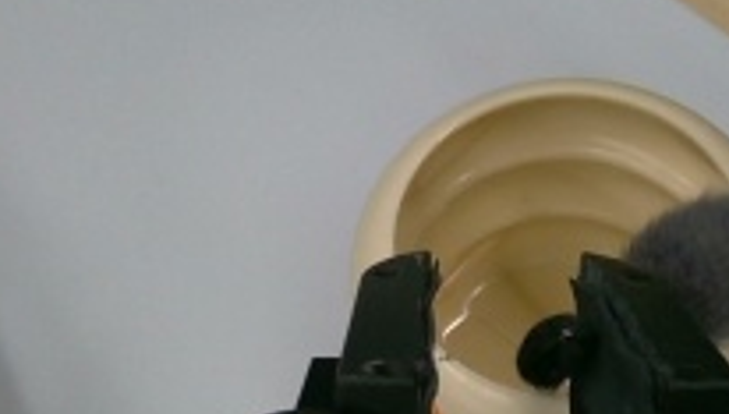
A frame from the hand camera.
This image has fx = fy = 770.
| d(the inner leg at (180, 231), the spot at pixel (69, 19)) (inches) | not in view |
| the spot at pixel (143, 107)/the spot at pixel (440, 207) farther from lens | spot at pixel (143, 107) |
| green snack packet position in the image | not in the image |
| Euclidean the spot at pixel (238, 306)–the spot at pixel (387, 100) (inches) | 4.2 |
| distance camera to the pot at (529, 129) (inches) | 8.0 |
